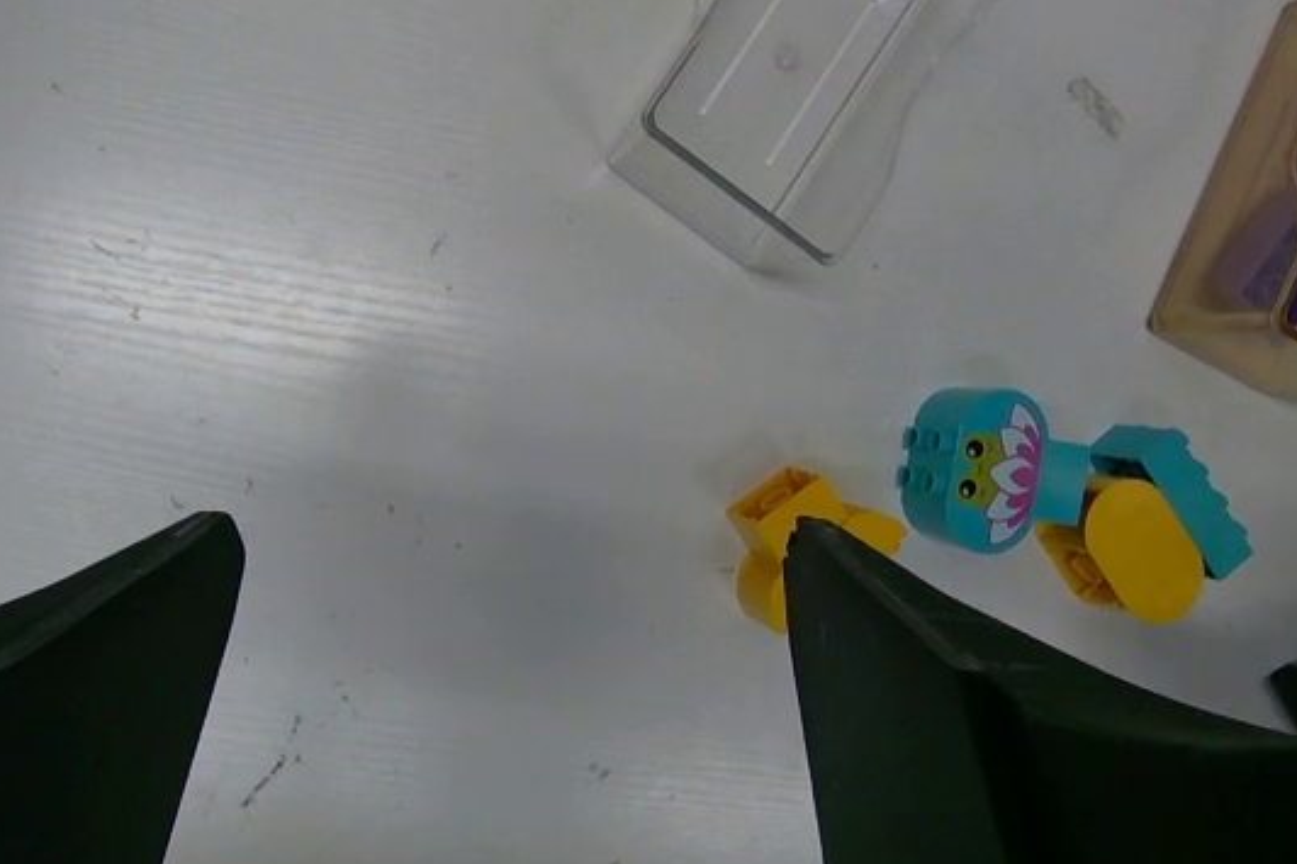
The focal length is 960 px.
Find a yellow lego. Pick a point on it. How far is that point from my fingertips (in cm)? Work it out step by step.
Where the fingertips would meet: at (491, 539), depth ≈ 14.9 cm
Yellow lego: at (1132, 558), depth ≈ 37.1 cm
Forward = object depth − fingertip depth = 37.1 − 14.9 = 22.2 cm
Right of the fingertips ≈ 24.2 cm
Down from the fingertips ≈ 3.3 cm
Straight-line distance = √(forward² + right² + down²) = √(22.2² + 24.2² + 3.3²) = 33.0 cm
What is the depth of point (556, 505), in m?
0.365
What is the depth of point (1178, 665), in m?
0.414
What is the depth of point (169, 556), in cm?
12.5
